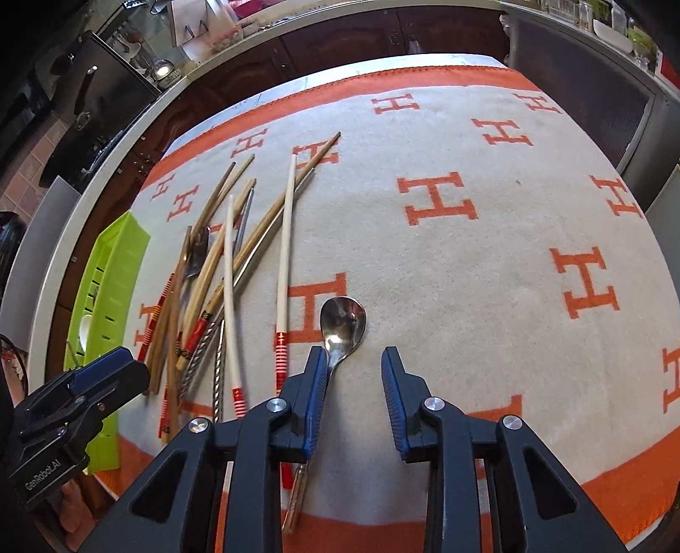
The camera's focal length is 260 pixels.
Can you tell if the surface at column 454, row 151 is closer to the camera than the small metal spoon located at column 342, row 325? True or false?
Answer: false
Along the viewing direction, how far away is the surface at column 300, row 128 (mm)?
Answer: 243
Checking: how far is the surface at column 272, row 384 from my camera right now (mm)?
Answer: 141
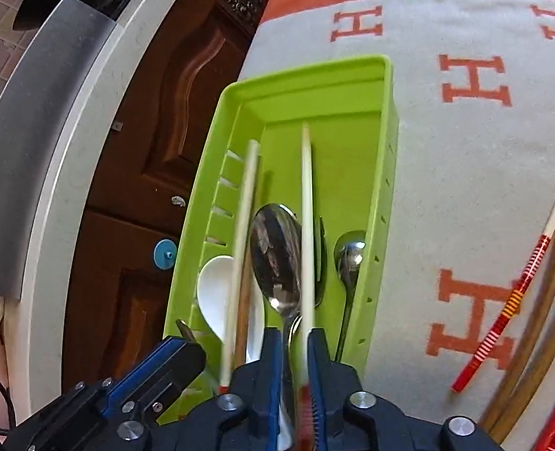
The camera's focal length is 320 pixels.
Can you tell if the surface at column 340, row 188 is closer to the camera than the blurred cream chopstick located at column 306, row 215? True or false?
Answer: false
Along the viewing direction, how far away is the surface at column 357, row 72 (mm)?
Answer: 168
Checking: how far is the surface at column 424, row 174 from my camera right now (mm)?
Answer: 170
